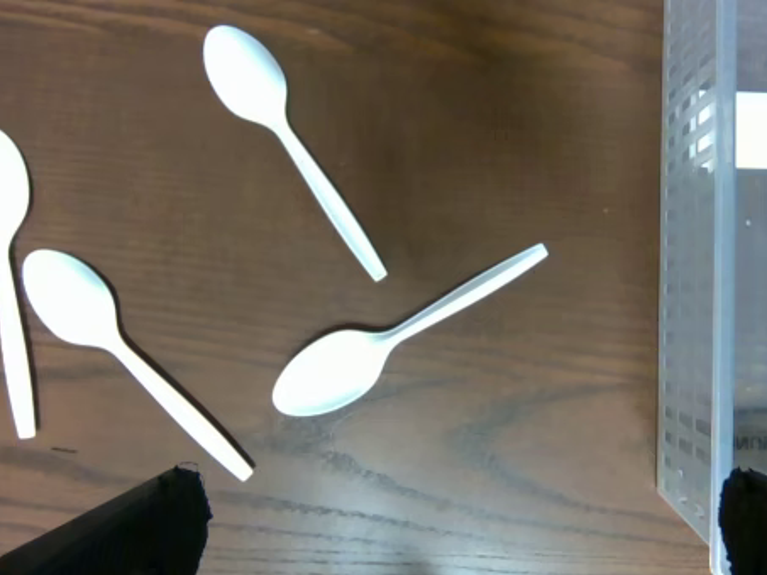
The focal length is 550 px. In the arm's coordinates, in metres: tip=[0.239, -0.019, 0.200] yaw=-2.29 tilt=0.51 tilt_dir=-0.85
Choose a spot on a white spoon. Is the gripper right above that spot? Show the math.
White spoon: pixel (68, 290)
Spot straight below the gripper: (428, 384)
Error right in the image: about -0.196 m
Error up in the image: about 0.049 m
Image right, in the arm's axes = (cos(yaw), sin(yaw)) = (cos(-2.29), sin(-2.29)) = (-0.659, -0.752)
Image up, in the arm's axes = (-sin(yaw), cos(yaw)) = (0.752, -0.659)
Move = error right * image right + error up * image up = -0.196 * (-0.659, -0.752) + 0.049 * (0.752, -0.659) = (0.166, 0.115) m
Target = tip + move = (0.239, -0.019) + (0.166, 0.115) = (0.405, 0.096) m
Length of the move = sqrt(0.166^2 + 0.115^2) = 0.202 m
Lined up (within 0.02 m)? 0.202 >= 0.02, so no
